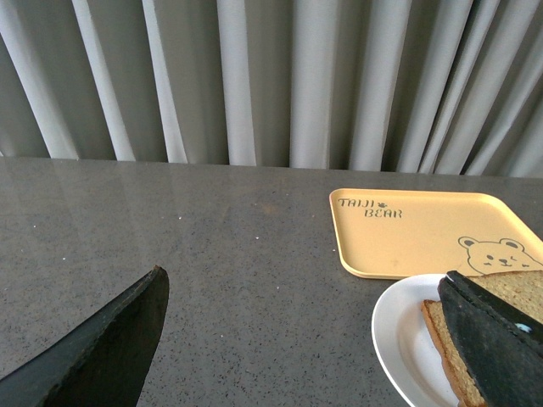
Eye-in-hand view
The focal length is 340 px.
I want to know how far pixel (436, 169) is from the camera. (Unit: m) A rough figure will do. I'd say 0.72 m.
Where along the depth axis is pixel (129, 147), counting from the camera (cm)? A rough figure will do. Close to 73 cm.
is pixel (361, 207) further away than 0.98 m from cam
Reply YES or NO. NO
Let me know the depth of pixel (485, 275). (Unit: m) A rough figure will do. The depth is 0.35 m.
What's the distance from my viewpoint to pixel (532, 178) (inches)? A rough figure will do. Somewhere near 28 in.
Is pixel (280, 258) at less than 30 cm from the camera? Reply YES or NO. NO
